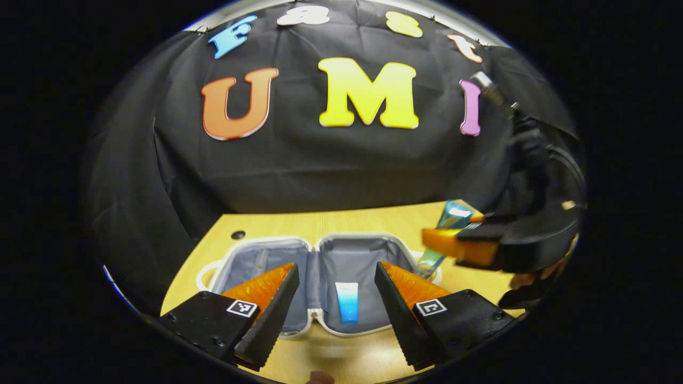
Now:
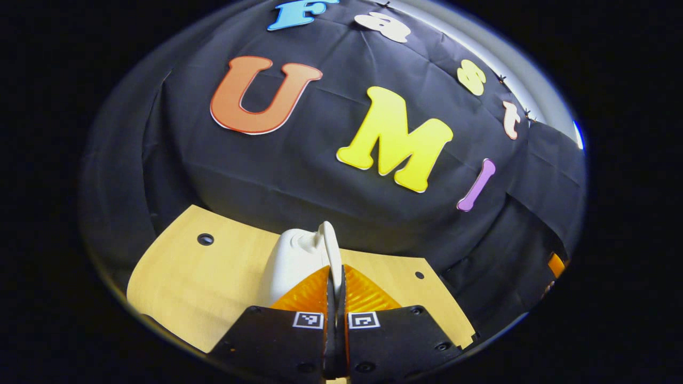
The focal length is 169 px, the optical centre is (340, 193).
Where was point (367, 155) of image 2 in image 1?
[346, 111]
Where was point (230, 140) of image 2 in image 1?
[231, 147]
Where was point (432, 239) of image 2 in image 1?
[459, 175]
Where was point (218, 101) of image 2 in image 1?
[208, 122]
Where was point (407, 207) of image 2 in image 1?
[408, 145]
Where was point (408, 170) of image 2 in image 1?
[390, 111]
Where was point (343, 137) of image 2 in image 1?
[319, 107]
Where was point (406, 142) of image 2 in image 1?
[374, 89]
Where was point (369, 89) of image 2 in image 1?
[319, 64]
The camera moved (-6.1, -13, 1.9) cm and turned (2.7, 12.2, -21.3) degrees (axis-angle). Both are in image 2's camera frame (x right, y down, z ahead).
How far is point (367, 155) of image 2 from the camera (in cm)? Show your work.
Same point in image 1: (346, 111)
Lens distortion: too large to triangulate
Estimated depth ~ 46.3 cm
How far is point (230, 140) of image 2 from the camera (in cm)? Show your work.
Same point in image 1: (231, 147)
Lens distortion: too large to triangulate
Estimated depth ~ 37.2 cm
